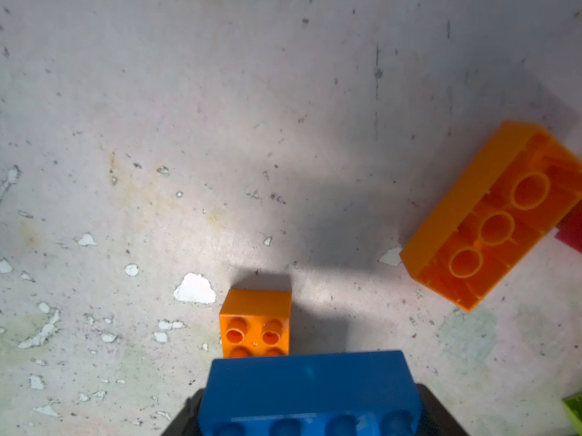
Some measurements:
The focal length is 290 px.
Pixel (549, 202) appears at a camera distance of 10.4 cm.
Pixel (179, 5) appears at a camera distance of 10.9 cm.
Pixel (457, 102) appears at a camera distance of 11.3 cm.
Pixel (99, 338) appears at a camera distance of 16.5 cm.
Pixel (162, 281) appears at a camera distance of 15.0 cm.
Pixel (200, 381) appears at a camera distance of 17.2 cm.
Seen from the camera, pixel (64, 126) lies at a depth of 12.7 cm.
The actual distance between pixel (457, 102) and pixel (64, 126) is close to 16.2 cm.
